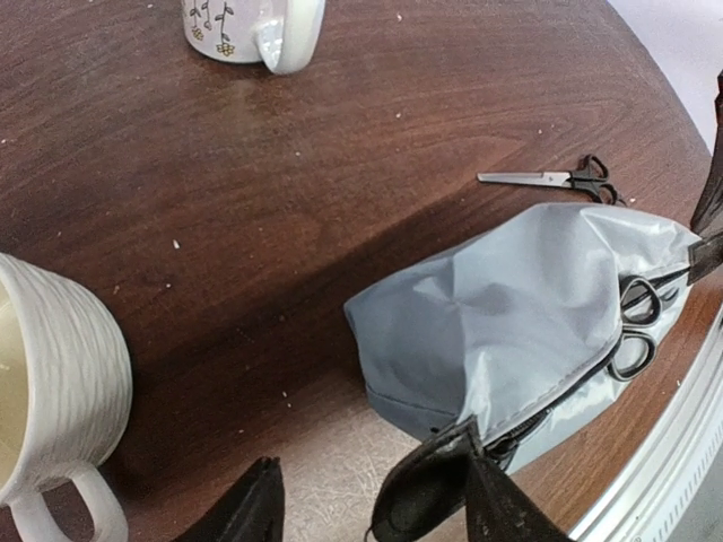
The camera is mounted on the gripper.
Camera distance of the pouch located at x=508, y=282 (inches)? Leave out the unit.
5.5
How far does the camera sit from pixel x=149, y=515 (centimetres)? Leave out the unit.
14.2
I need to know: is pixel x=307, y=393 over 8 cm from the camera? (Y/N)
Y.
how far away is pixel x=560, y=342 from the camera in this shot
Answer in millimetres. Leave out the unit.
114
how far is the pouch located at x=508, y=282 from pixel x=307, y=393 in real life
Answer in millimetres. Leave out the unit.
109
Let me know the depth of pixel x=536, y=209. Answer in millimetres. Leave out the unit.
170
